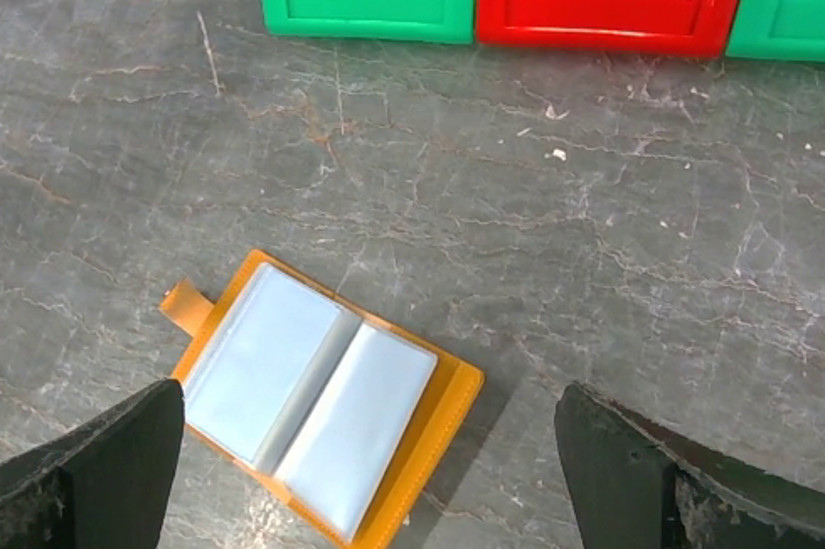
What's the physical length of the card holder seen at [325, 405] (inches)? 3.6 inches
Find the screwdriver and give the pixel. No screwdriver in this image
Find the worktop. Give the pixel, then the depth in inches. [716, 283], 12.3 inches
